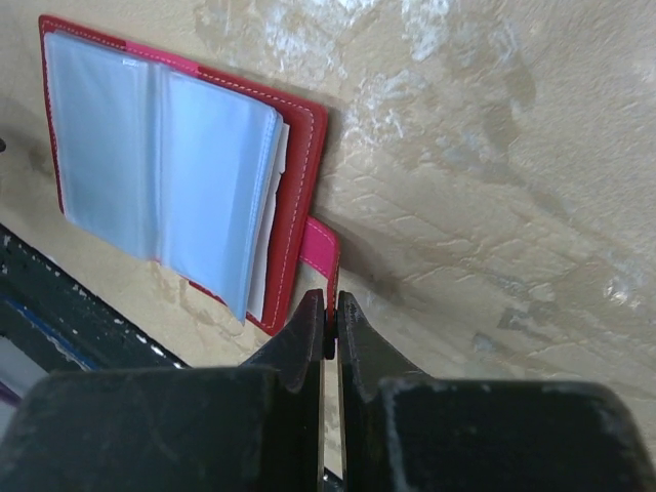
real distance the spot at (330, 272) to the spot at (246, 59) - 8.7 centimeters
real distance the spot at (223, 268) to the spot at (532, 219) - 12.2 centimeters
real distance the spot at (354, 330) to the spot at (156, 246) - 13.5 centimeters
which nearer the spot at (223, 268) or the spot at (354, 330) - The spot at (354, 330)
